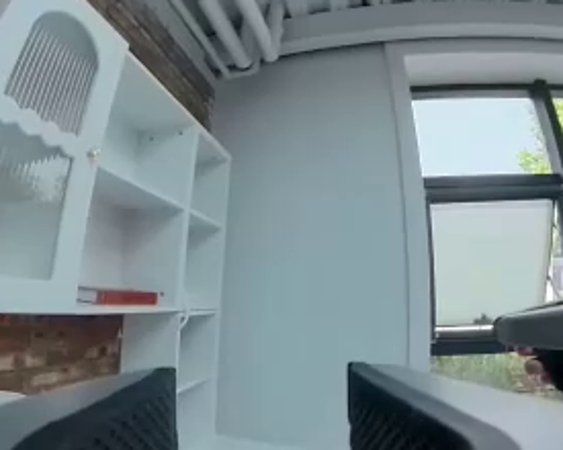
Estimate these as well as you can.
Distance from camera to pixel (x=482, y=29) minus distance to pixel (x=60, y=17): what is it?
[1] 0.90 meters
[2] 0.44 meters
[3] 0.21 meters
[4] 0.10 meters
1
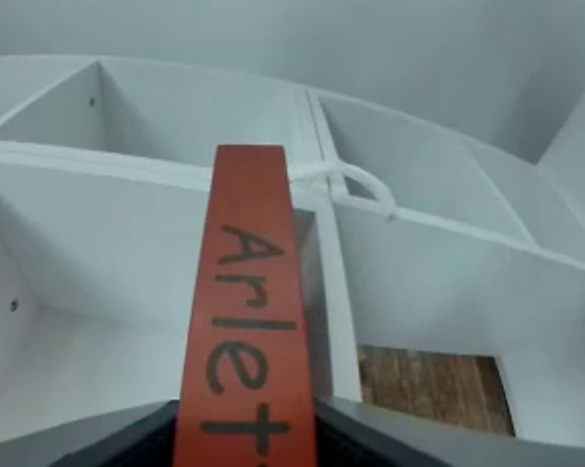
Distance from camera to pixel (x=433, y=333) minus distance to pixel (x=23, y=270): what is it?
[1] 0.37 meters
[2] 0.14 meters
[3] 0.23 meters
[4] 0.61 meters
2
